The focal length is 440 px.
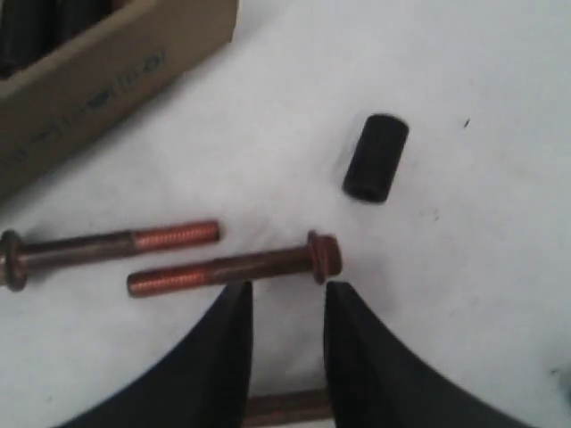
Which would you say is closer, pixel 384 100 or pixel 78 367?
pixel 78 367

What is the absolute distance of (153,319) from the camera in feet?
0.518

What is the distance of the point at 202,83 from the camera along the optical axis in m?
0.181

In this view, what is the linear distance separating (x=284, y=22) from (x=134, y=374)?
15.3 cm

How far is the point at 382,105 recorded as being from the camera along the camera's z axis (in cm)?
19.3

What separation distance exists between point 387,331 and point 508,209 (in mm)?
129

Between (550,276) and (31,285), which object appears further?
(550,276)

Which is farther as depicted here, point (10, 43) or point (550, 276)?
point (550, 276)

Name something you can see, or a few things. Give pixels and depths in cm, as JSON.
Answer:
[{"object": "cardboard box", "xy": [99, 72], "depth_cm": 13.4}, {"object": "black sleeve", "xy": [375, 158], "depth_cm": 16.7}]

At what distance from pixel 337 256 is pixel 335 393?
0.062 meters

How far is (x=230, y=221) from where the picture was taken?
0.558 feet

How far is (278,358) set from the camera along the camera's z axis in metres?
0.162

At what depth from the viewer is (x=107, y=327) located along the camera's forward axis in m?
0.155

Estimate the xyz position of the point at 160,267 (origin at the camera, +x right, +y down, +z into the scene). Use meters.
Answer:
(-0.046, 0.026, 0.161)

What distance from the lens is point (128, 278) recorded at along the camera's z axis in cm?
15.3

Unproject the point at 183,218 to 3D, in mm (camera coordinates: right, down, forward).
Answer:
(-39, 9, 167)

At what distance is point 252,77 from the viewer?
18.5cm

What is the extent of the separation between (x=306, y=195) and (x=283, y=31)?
0.242 feet
